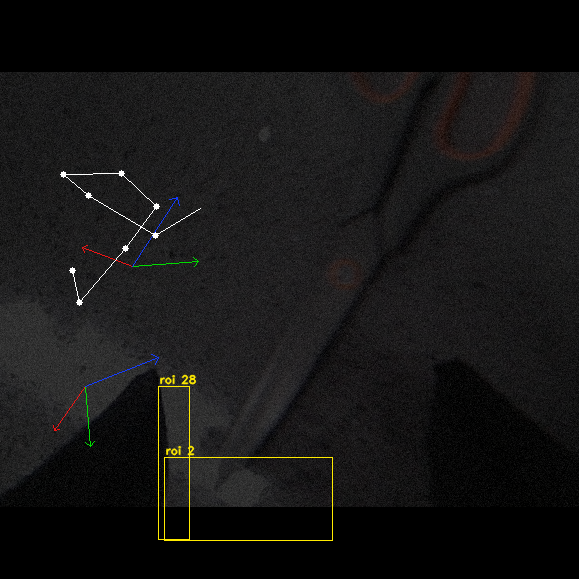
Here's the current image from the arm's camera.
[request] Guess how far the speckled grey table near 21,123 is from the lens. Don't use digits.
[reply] twenty-five centimetres
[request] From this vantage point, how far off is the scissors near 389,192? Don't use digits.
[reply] twenty-three centimetres
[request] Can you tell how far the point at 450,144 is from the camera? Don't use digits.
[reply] twenty-four centimetres
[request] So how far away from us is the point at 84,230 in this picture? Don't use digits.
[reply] twenty-four centimetres
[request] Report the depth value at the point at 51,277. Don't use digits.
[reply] twenty-four centimetres
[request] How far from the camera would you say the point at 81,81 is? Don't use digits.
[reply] twenty-five centimetres
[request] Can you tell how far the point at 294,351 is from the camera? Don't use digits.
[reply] twenty-three centimetres
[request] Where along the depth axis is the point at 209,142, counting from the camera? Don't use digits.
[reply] twenty-five centimetres
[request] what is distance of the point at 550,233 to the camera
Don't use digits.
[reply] twenty-four centimetres
